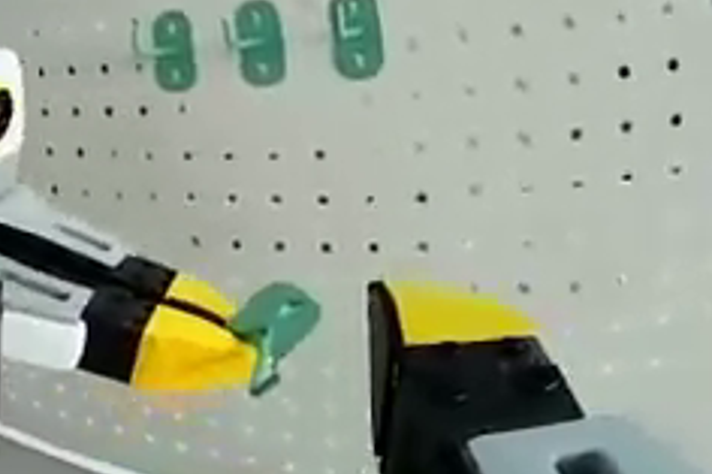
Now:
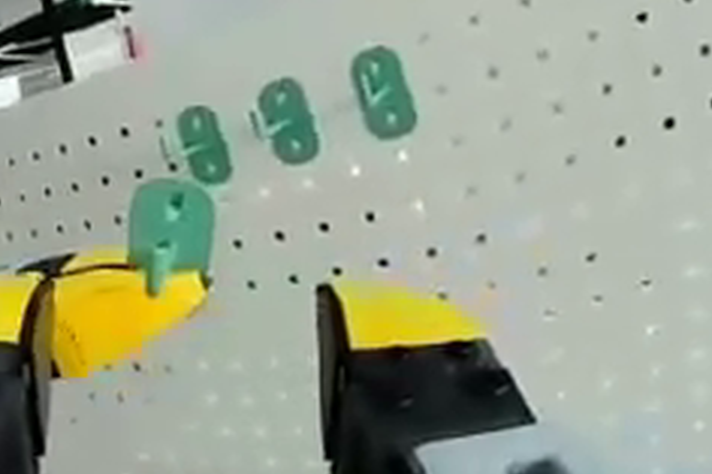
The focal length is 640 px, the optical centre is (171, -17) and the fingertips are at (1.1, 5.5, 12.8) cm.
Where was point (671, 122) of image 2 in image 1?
[628, 126]
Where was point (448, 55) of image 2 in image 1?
[425, 10]
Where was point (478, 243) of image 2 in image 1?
[417, 201]
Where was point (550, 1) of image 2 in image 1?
out of view
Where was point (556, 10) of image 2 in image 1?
out of view
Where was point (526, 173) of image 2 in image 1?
[478, 143]
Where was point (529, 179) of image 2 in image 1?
[480, 150]
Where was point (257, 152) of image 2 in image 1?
[224, 67]
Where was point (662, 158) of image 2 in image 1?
[613, 160]
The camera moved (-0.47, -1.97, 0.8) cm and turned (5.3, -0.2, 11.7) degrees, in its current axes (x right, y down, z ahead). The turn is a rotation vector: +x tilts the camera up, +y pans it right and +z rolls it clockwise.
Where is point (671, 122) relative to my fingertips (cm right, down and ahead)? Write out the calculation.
In image 1: (628, 126)
Lens distortion: too large to triangulate
Depth ~ 21.9 cm
Right of the camera ~ 22.6 cm
Down from the camera ~ 6.3 cm
Offset = (right, down, depth) - fingertips = (22.6, 6.3, 21.9) - (1.1, 5.5, 12.8) = (21.5, 0.8, 9.1) cm
Is that point where the fingertips would close? no
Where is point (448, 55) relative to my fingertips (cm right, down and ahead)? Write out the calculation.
In image 1: (425, 10)
Lens distortion: too large to triangulate
Depth ~ 27.7 cm
Right of the camera ~ 12.9 cm
Down from the camera ~ 3.4 cm
Offset = (right, down, depth) - fingertips = (12.9, 3.4, 27.7) - (1.1, 5.5, 12.8) = (11.8, -2.1, 14.9) cm
Is that point where the fingertips would close? no
